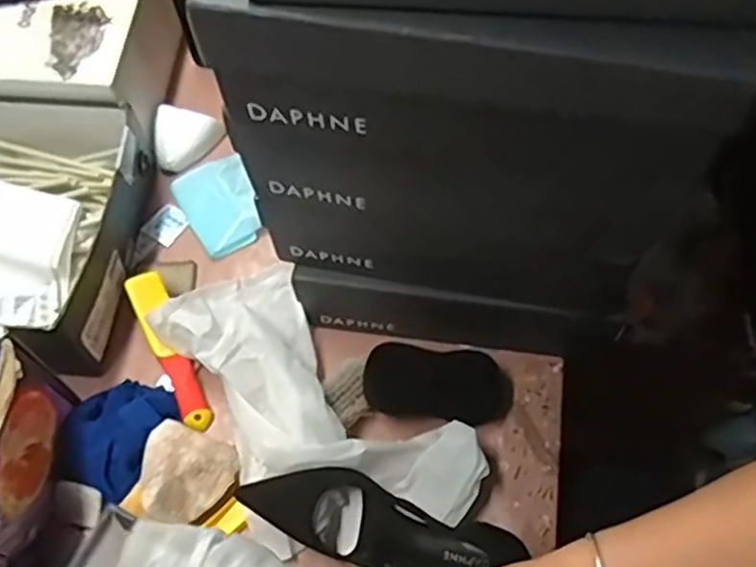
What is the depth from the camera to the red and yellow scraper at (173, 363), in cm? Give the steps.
Opposite edges: (139, 274), (203, 432)
Real size across the line of sight ≈ 16.1 cm
Size in pixels = sqrt((203 - 139)^2 + (432 - 274)^2) = 170 px
Focal length ≈ 700 px
Depth = focal length * real size / size in pixels = 700 * 16.1 / 170 = 66.3 cm
